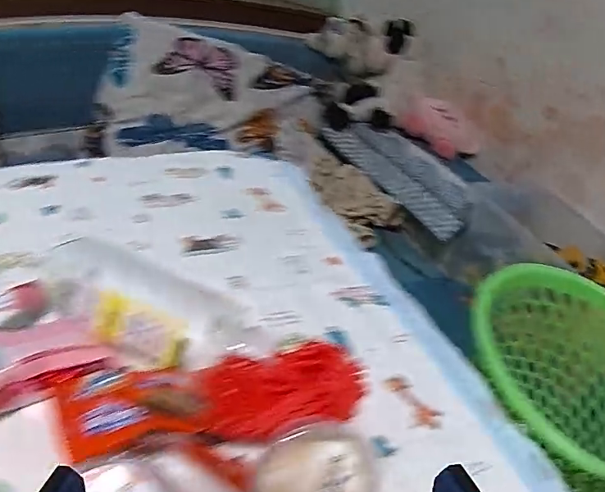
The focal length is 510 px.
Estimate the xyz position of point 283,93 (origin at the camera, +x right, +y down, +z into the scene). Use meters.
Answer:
(-0.044, -0.401, 1.285)

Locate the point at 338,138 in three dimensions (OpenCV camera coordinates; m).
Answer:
(0.105, -0.305, 1.403)

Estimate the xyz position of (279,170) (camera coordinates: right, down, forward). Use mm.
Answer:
(-28, -93, 623)

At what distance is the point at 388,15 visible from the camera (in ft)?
4.943

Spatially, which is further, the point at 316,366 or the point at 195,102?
the point at 195,102

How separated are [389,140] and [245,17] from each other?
2.185 feet

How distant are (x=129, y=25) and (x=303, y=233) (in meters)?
0.892

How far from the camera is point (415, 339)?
40.6cm

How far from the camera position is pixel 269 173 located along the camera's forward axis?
2.010 ft

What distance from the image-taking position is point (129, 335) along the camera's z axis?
0.294 metres

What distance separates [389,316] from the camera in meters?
0.424

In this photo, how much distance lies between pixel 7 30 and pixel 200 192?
2.859 feet

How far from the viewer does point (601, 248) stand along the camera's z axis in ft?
3.246

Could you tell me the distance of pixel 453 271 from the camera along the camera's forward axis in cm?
105.6

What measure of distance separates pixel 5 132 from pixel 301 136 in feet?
2.380

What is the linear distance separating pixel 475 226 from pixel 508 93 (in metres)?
0.456

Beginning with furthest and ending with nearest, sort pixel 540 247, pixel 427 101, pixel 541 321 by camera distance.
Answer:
pixel 427 101, pixel 540 247, pixel 541 321

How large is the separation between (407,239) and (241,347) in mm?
972

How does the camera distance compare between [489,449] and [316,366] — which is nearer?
[316,366]

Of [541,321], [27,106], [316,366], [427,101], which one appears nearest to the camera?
[316,366]

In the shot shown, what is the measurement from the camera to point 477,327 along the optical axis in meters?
0.397

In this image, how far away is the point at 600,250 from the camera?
98.8cm

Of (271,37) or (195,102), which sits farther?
(271,37)
